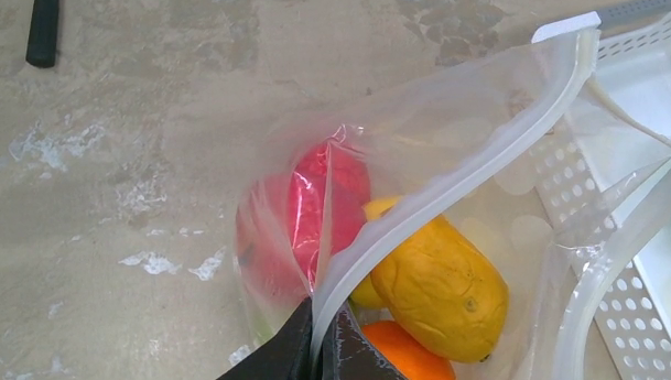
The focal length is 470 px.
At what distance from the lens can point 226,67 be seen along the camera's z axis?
39.6cm

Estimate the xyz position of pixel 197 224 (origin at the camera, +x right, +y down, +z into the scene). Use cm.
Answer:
(-10.3, 2.6, 35.7)

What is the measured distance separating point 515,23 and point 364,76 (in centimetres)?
15.8

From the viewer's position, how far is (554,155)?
368mm

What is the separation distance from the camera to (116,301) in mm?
334

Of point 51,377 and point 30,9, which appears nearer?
point 51,377

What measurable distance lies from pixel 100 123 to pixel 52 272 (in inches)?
4.57

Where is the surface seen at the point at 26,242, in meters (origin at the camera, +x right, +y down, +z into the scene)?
(-0.219, 0.038, 0.339)

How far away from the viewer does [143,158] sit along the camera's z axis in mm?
367

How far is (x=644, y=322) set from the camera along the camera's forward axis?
31.6 cm

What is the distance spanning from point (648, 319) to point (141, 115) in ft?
1.305

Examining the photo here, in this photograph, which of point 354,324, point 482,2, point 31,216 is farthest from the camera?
point 482,2

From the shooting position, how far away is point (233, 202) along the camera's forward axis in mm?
364

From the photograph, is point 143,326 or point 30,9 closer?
point 143,326

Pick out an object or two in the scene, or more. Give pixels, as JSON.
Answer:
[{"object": "zipper", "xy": [478, 173]}]

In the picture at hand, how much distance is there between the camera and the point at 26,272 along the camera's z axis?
33.3 cm

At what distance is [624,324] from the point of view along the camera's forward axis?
1.111ft

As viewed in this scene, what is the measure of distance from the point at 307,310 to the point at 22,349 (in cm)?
29.4
